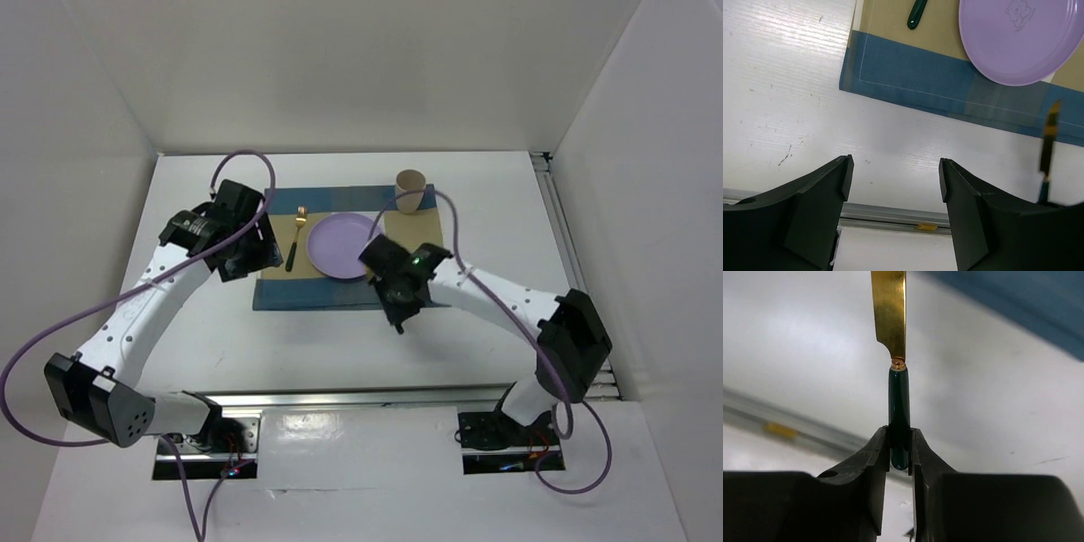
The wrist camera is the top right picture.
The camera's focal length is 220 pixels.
**Question:** Still short of the plate at <1016, 39> after the jaws advance 10 centimeters straight ahead? Answer yes or no.
**Answer:** yes

**Question:** How far is the fork handle at <917, 13> in front of your fingers, counting only the gripper's forward direction, in cm? Tell me briefly.
**Answer:** 22.9 centimeters or so.

**Question:** How far left or right of the fingertips is the plate at <1016, 39>, in cm? Tell me briefly.
**Answer:** About 17.3 centimeters right, I think.

**Question:** teleop check: sideways distance from claw to the fork handle at <917, 13>, in cm? Tell me briefly.
**Answer:** Roughly 2.3 centimeters right for the fork handle at <917, 13>.

